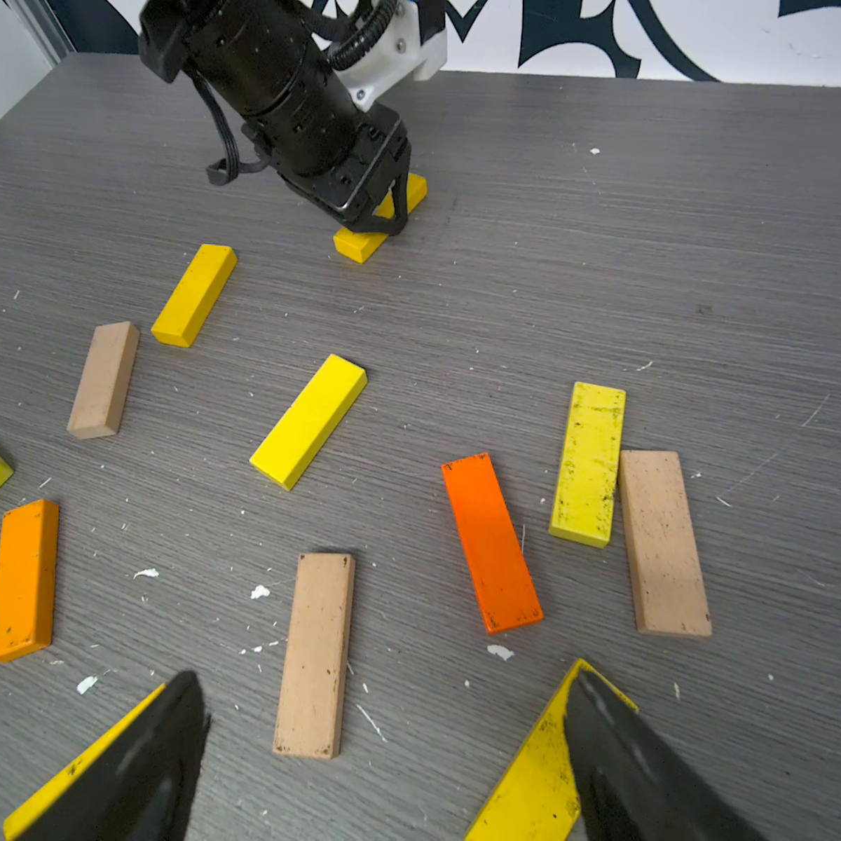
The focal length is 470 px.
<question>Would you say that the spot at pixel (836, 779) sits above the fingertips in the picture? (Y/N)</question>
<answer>N</answer>
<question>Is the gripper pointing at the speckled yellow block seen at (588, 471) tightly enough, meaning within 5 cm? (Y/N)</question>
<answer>N</answer>
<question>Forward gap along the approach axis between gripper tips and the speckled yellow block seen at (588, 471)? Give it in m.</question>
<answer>0.159</answer>
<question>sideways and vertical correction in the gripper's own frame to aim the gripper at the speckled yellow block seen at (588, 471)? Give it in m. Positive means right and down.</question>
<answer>0.104, 0.049</answer>
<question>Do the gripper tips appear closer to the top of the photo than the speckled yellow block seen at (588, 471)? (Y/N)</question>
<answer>N</answer>
